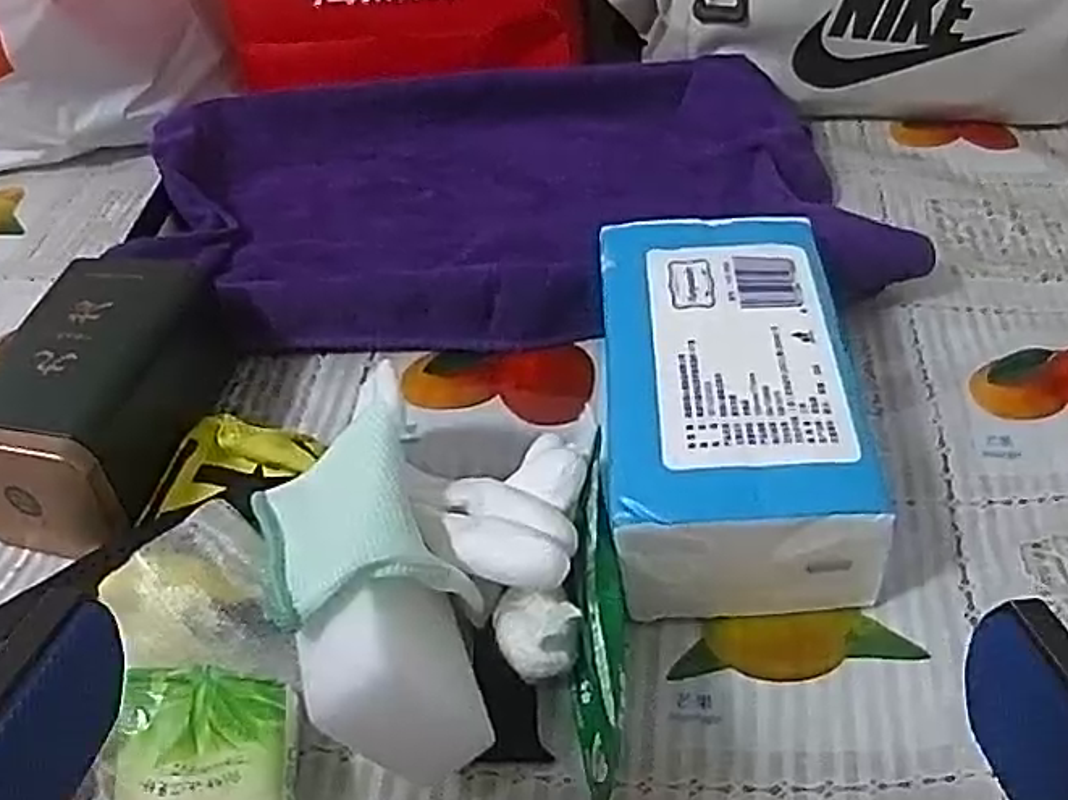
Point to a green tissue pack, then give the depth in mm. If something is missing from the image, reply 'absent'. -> (201,794), 258 millimeters
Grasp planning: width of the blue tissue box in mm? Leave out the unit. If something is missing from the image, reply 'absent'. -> 90
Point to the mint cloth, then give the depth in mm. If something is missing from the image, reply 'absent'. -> (349,527), 284 millimeters
